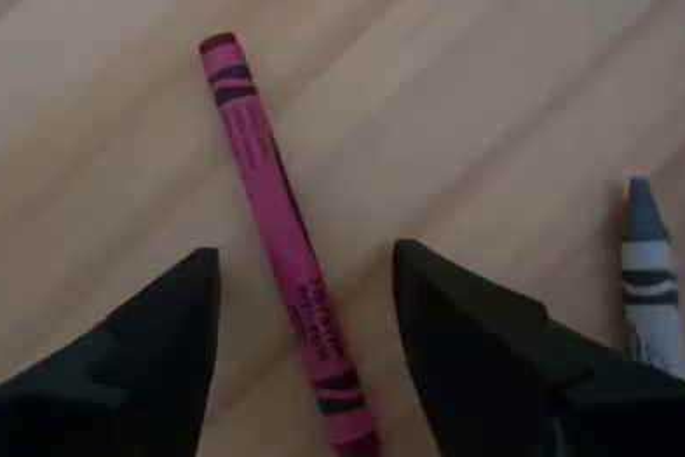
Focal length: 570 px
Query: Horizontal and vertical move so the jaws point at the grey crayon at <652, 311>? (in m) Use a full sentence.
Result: To center the grey crayon at <652, 311> on the tool axis, the gripper moves 0.06 metres to the right and 0.00 metres down.
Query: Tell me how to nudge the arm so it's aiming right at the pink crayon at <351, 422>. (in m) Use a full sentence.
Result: You point straight at the pink crayon at <351, 422> after moving 0.01 metres to the right and 0.02 metres down.
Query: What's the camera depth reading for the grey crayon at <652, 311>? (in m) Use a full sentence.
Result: The camera's distance to the grey crayon at <652, 311> comes out to 0.10 metres.
